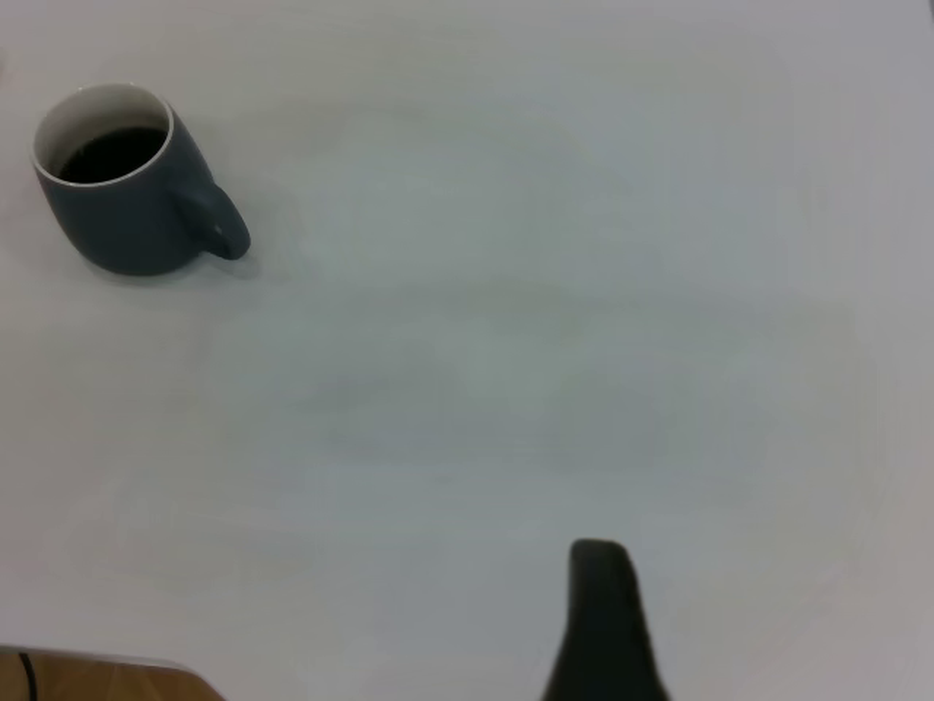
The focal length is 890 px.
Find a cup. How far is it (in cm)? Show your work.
Pixel: (124, 197)
Edge pixels: (64, 232), (199, 149)
Size in the image = √((199 − 64)² + (232 − 149)²) = 158 px
Real size ≈ 9.5 cm
Distance from the camera = focal length × real size ÷ size in the image = 890 × 9.5 ÷ 158 = 53.5 cm
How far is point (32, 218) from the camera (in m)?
0.60
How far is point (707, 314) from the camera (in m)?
0.57
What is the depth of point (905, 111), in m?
0.65
